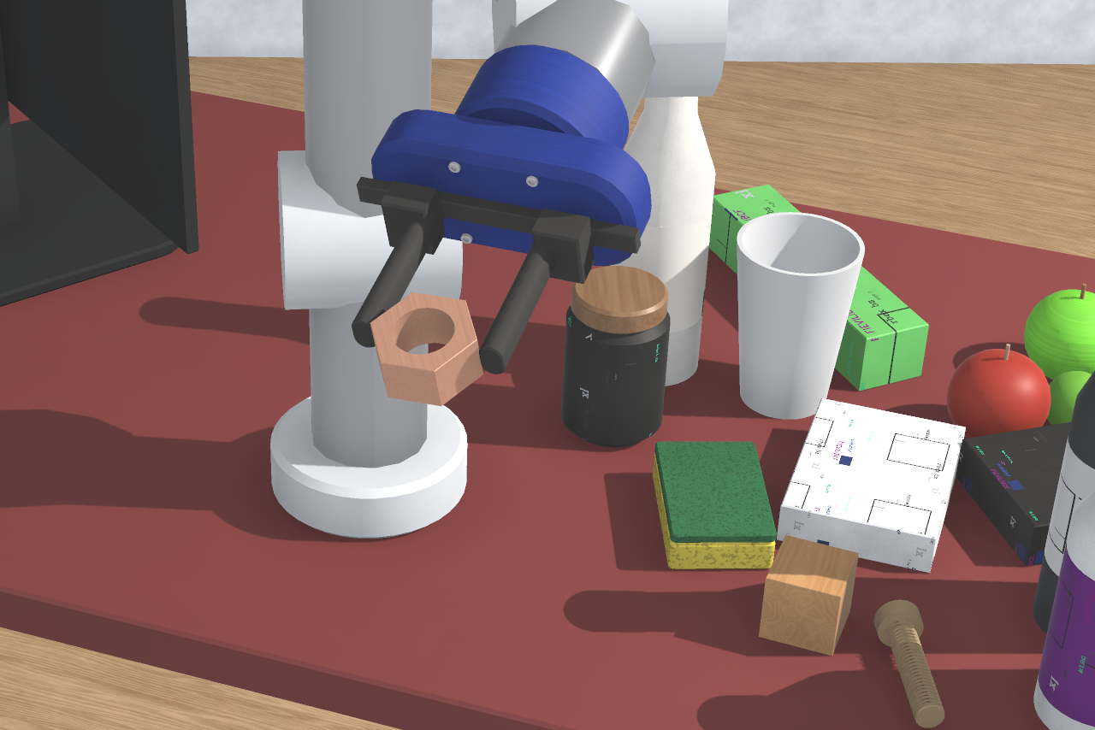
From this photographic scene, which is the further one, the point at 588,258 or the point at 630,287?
the point at 630,287

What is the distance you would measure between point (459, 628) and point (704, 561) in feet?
0.477

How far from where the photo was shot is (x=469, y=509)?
1.268 m

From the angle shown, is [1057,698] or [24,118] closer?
[1057,698]

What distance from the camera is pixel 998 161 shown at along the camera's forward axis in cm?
347.2

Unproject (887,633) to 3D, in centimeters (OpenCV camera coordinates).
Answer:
(18.1, 14.3, 117.1)

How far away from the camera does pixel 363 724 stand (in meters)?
2.325

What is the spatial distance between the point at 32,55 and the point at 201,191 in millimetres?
201

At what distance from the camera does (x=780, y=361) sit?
4.365 feet

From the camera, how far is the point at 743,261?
131.1 cm

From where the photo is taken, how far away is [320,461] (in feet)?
4.074

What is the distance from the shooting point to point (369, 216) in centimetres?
114.9

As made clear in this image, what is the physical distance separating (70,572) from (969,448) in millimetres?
520

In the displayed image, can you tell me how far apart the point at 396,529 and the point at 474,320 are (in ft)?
0.790

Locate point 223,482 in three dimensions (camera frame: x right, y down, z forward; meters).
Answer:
(-0.188, 0.068, 1.280)

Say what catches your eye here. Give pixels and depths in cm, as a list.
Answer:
- bolt (910,659): 114.2 cm
- sponge (713,505): 123.7 cm

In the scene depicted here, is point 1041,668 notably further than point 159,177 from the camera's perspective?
No

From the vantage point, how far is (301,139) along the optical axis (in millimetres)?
1644
